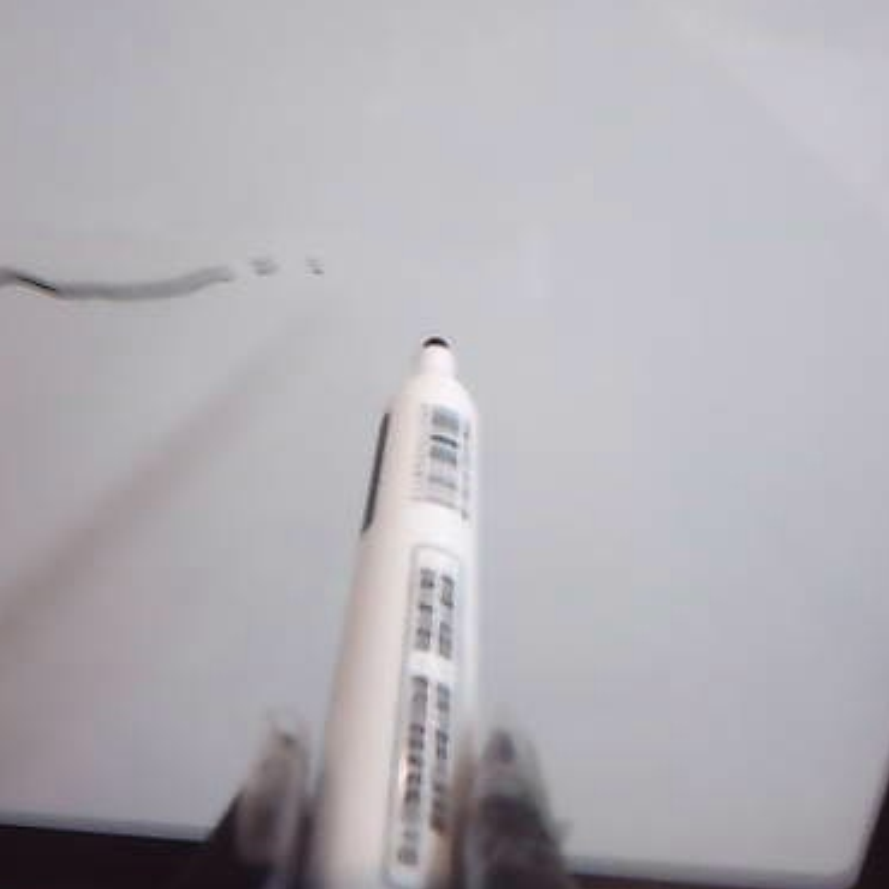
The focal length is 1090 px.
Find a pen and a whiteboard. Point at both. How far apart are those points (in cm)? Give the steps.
Pen: at (404, 628), depth ≈ 10.8 cm
Whiteboard: at (551, 51), depth ≈ 28.0 cm
Offset in the image plane ≈ 10.4 cm
Depth offset = 28.0 − 10.8 = 17.2 cm
Straight-line distance = √(offset in the image plane² + depth offset²) = √(10.4² + 17.2²) = 20.1 cm
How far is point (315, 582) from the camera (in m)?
0.34
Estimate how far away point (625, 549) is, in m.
0.34
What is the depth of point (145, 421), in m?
0.33
